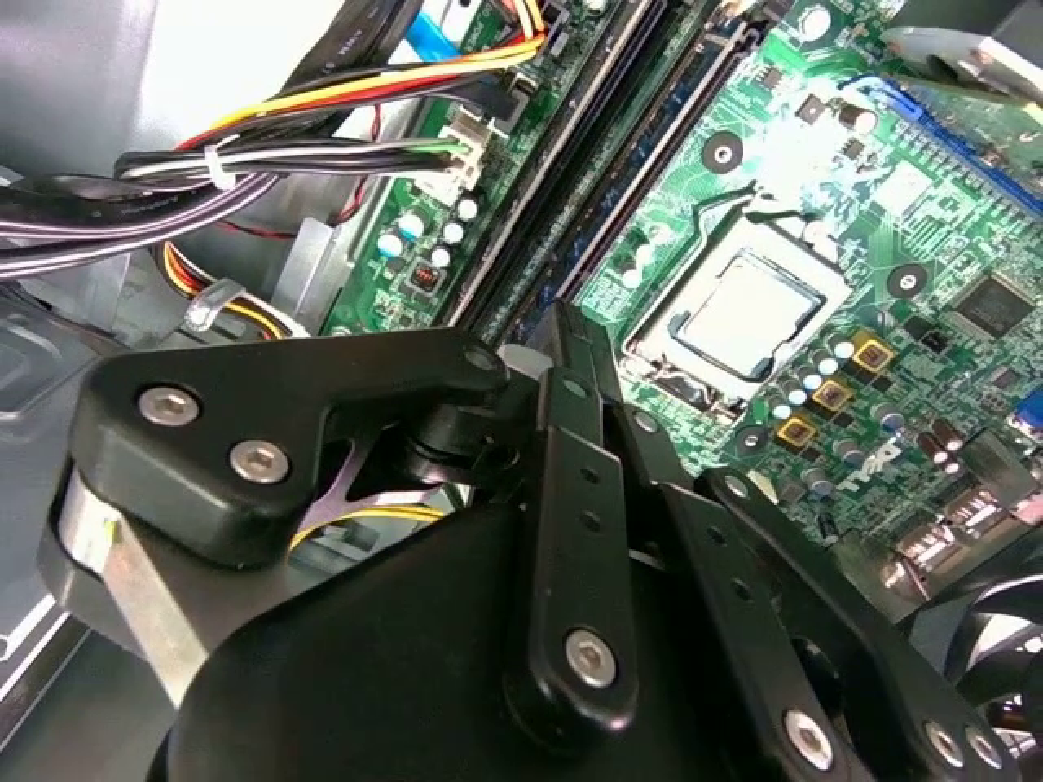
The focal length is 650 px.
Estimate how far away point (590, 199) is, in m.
0.192
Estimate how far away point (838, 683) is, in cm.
9.6
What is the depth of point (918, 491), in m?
0.248
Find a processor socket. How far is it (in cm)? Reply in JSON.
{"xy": [755, 292], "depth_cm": 20.5}
